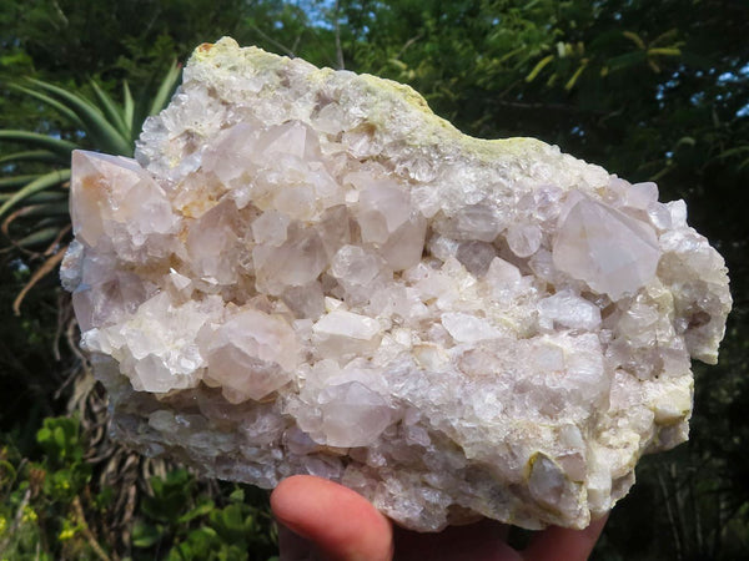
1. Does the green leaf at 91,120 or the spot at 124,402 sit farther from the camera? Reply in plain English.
I'd go with the green leaf at 91,120.
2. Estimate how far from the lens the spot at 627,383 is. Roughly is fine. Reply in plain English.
90 centimetres.
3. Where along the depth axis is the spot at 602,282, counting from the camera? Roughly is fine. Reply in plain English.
Looks like 89 centimetres.
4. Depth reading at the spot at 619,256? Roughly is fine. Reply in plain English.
88 centimetres from the camera.
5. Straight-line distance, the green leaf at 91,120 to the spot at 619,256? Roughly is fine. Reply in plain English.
They're about 141 centimetres apart.
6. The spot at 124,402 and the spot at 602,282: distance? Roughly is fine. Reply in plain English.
Best guess: 49 centimetres.
